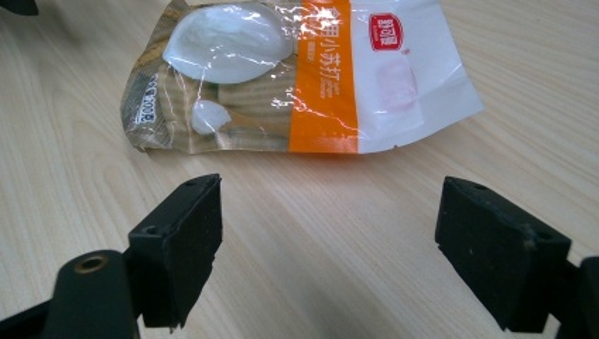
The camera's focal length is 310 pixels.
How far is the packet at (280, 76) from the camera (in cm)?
18.2
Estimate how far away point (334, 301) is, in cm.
13.6
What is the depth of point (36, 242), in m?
0.16
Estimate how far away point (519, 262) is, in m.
0.07
